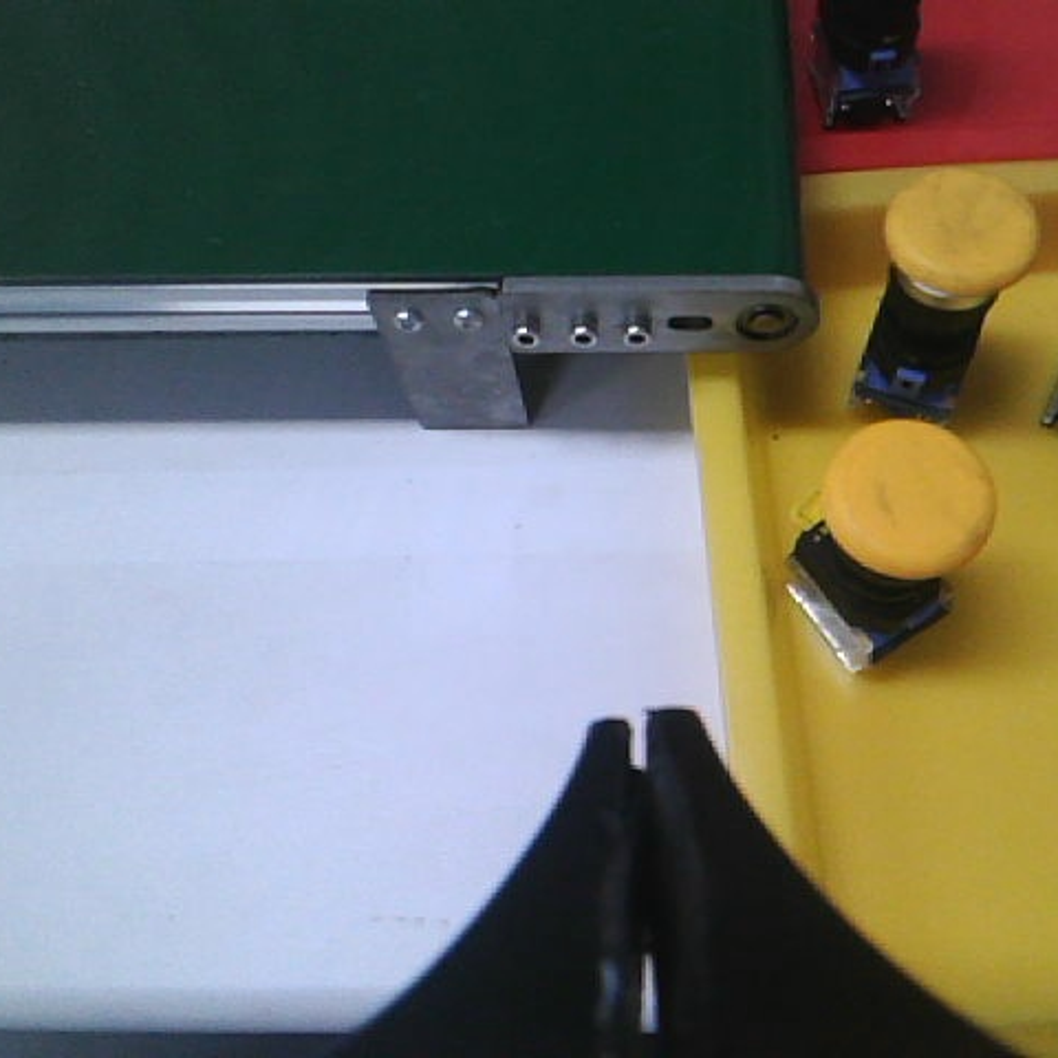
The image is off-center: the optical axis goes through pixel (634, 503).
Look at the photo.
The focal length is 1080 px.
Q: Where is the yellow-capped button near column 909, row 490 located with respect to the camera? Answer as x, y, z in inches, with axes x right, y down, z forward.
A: (2.4, -0.1, 9.4)
